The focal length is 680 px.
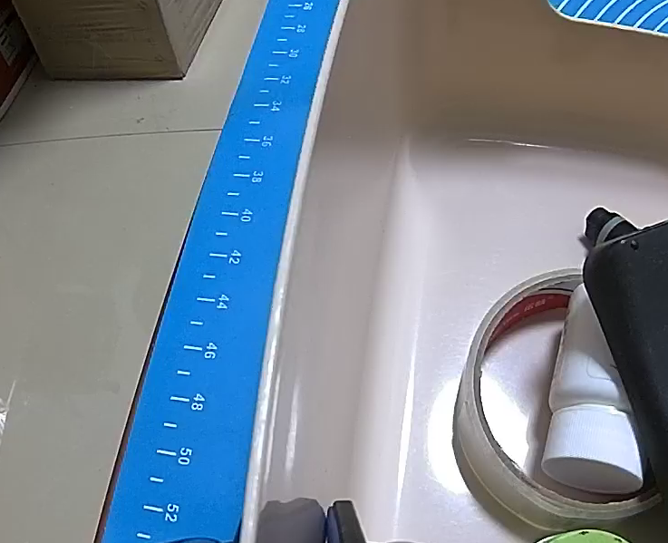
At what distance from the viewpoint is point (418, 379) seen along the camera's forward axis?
224mm

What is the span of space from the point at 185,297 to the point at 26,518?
0.553 metres

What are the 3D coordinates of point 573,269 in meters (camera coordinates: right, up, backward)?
(0.084, 0.002, -0.228)

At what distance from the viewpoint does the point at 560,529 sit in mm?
188

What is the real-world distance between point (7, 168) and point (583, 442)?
95.6 cm

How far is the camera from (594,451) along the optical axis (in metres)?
0.176

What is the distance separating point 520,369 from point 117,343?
62.6cm

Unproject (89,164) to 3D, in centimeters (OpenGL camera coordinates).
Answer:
(-34.6, 15.9, -91.4)

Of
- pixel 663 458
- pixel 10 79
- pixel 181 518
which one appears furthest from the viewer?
pixel 10 79

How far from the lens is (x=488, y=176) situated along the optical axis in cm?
27.1

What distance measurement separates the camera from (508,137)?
0.276m

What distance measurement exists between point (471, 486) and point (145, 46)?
2.959ft

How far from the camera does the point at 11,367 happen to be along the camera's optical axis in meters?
0.749

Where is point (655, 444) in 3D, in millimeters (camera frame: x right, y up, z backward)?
(92, -46, -171)

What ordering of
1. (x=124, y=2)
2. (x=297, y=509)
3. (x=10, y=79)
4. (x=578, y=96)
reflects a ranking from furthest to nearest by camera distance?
1. (x=10, y=79)
2. (x=124, y=2)
3. (x=578, y=96)
4. (x=297, y=509)

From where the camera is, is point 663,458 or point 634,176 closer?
point 663,458

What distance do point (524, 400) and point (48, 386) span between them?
65.9 cm

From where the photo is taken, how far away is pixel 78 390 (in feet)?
2.396

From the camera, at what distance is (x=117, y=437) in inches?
27.58

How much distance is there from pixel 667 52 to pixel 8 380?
2.487ft

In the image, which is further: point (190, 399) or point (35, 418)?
point (35, 418)

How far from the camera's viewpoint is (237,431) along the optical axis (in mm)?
220
